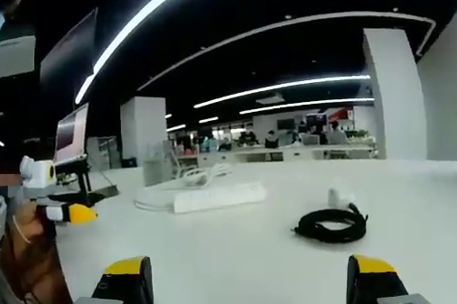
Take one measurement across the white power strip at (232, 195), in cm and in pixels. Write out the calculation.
Actual size ≈ 20.7 cm
Opposite edges: (174, 203), (266, 191)
Size in the image = √((266 - 174)² + (203 - 191)²) = 93 px
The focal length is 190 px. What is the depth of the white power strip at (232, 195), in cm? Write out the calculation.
Depth = focal length · actual size / size in the image = 190 · 20.7 / 93 = 42.3 cm
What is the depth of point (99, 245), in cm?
23.4
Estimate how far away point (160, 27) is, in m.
2.027
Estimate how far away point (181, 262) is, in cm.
20.9
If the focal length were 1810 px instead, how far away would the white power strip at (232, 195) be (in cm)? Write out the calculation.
Depth = focal length · actual size / size in the image = 1810 · 20.7 / 93 = 402.9 cm
